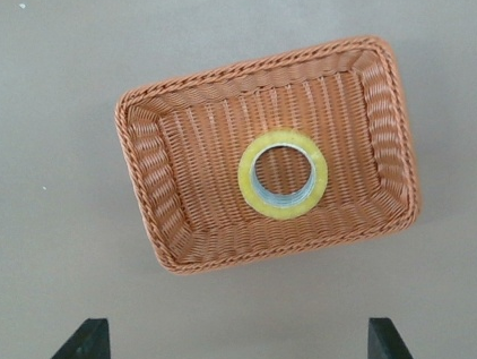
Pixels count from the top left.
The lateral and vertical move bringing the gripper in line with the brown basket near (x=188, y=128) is 10cm to the left and 7cm up.
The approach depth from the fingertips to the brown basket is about 43cm.
